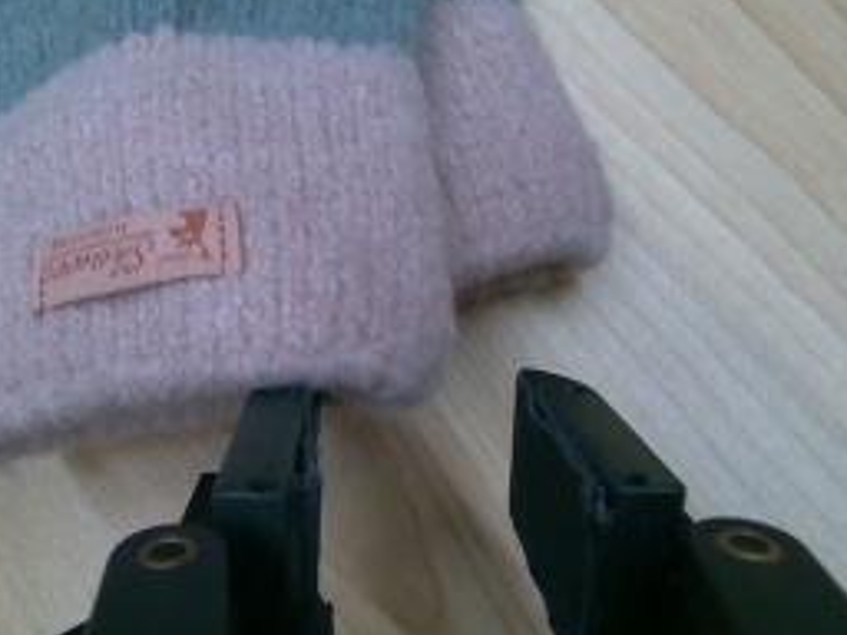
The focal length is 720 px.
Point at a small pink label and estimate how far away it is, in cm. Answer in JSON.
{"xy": [160, 246], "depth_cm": 10.5}
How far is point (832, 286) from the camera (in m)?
0.127
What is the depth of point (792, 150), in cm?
13.2
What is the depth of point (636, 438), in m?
0.078
